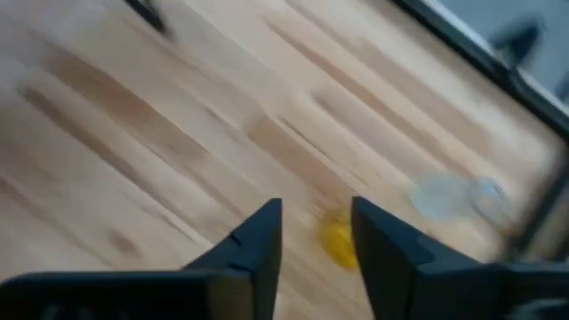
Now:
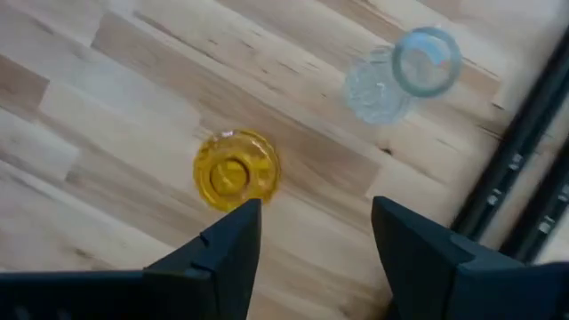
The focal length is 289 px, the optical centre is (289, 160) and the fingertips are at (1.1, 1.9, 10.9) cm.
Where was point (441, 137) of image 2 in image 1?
[469, 231]
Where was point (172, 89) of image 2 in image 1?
[296, 173]
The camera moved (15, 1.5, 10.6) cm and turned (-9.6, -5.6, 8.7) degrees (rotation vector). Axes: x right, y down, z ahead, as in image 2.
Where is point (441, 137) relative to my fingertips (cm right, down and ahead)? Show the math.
Match in image 1: (469, 231)
Lens distortion: small
With the camera's turn undone = (469, 231) rotated by (9.6, 5.6, -8.7) degrees = (512, 153)
Shift in x = 512 - 441 = 71 px
Pixels from centre = 512 - 289 = 223 px
Depth = (focal length · move right - pixels from centre · move ahead) / shift = (289 · 15 - 223 · 10.6) / 71 = (4335 - 2363.8) / 71 = 1971.2 / 71 = 27.8 cm
Right of the camera = (x - centre x) · depth / focal length = (441 - 289) · 27.8 / 289 = 14.6 cm
Down from the camera = (y - centre y) · depth / focal length = (137 - 160) · 27.8 / 289 = -2.2 cm
From the fingertips = (right, down, depth) - fingertips = (14.6, -2.2, 27.8) - (1.1, 1.9, 10.9) = (13.5, -4.1, 16.9) cm
Is that point where the fingertips would close? no
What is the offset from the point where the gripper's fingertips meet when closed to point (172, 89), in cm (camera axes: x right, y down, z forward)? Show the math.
Match in image 1: (296, 173)
Lens distortion: small
With the camera's turn undone = (296, 173) rotated by (9.6, 5.6, -8.7) degrees = (323, 121)
Shift in x = 323 - 172 = 151 px
Pixels from centre = 323 - 289 = 34 px
Depth = (focal length · move right - pixels from centre · move ahead) / shift = (289 · 15 - 34 · 10.6) / 151 = (4335 - 360.4) / 151 = 3974.6 / 151 = 26.3 cm
Right of the camera = (x - centre x) · depth / focal length = (172 - 289) · 26.3 / 289 = -10.6 cm
Down from the camera = (y - centre y) · depth / focal length = (89 - 160) · 26.3 / 289 = -6.5 cm
From the fingertips = (right, down, depth) - fingertips = (-10.6, -6.5, 26.3) - (1.1, 1.9, 10.9) = (-11.7, -8.4, 15.4) cm
Is that point where the fingertips would close? no
